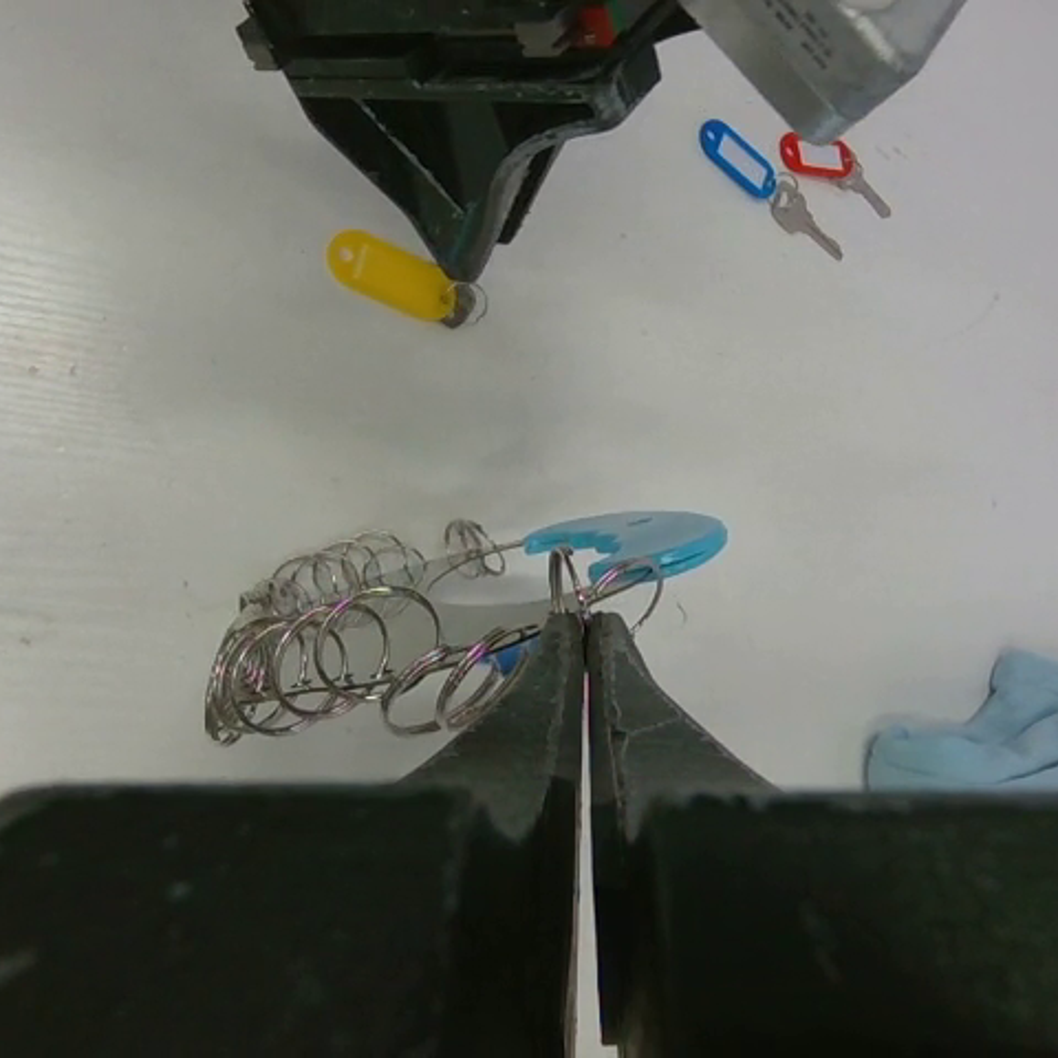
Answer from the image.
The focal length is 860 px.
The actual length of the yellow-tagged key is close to 2.2 in.
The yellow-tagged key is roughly 0.8 in across.
